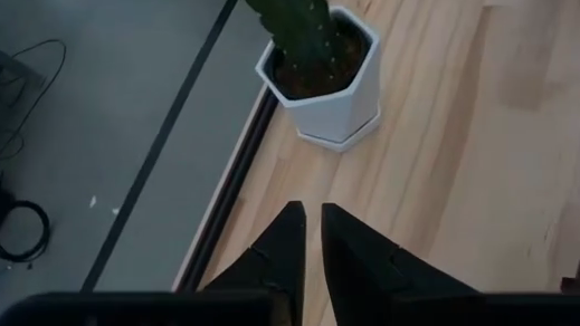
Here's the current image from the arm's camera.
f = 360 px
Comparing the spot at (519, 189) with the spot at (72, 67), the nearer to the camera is the spot at (519, 189).
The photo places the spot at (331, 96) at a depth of 0.39 m.
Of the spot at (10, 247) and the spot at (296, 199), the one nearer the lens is the spot at (296, 199).
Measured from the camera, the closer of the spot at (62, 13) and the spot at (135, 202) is the spot at (135, 202).
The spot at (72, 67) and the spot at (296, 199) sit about 2.34 m from each other.
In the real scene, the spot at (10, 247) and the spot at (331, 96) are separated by 2.13 m, point to point.
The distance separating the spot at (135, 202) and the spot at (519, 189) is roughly 1.63 m.
